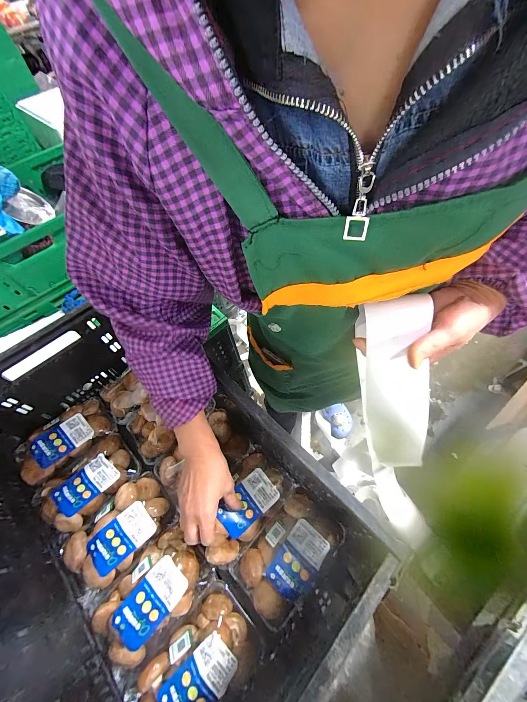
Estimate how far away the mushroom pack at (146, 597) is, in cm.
41.5
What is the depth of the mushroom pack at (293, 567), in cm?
42.4
